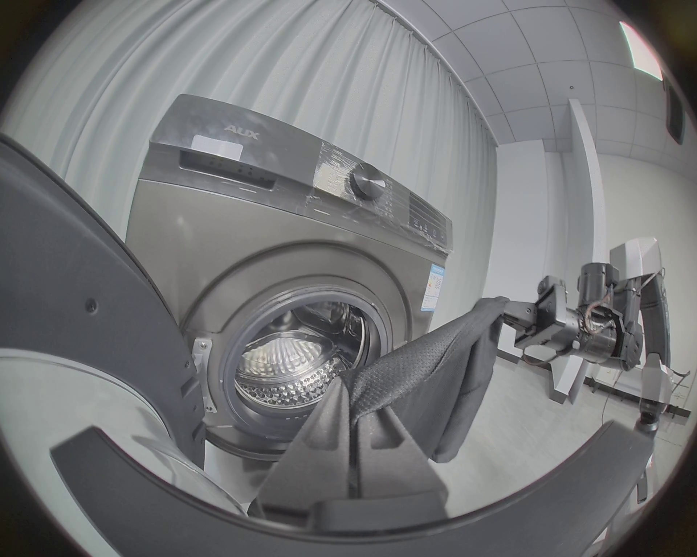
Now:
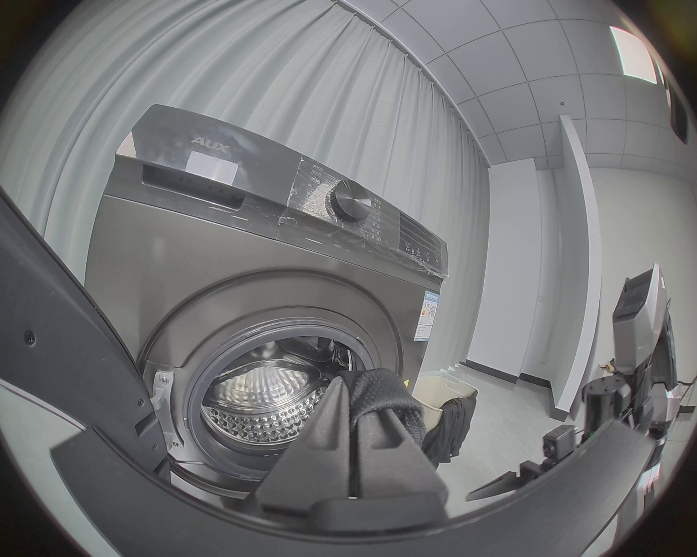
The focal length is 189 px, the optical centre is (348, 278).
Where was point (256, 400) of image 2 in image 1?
[275, 371]
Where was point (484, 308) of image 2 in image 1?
[489, 287]
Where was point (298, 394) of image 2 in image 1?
[313, 364]
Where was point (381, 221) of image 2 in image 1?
[393, 199]
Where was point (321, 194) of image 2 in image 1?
[341, 176]
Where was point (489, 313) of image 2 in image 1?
[493, 292]
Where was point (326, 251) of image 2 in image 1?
[346, 226]
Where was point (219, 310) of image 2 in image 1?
[253, 280]
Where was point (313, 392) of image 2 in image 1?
[327, 361]
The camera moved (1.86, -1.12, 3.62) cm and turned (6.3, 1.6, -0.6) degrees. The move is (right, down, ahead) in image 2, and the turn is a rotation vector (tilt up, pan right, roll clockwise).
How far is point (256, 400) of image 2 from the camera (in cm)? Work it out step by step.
In image 1: (275, 371)
Lens distortion: too large to triangulate
Depth by eye ≈ 46.5 cm
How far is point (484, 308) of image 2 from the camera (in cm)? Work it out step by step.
In image 1: (489, 287)
Lens distortion: too large to triangulate
Depth by eye ≈ 204.1 cm
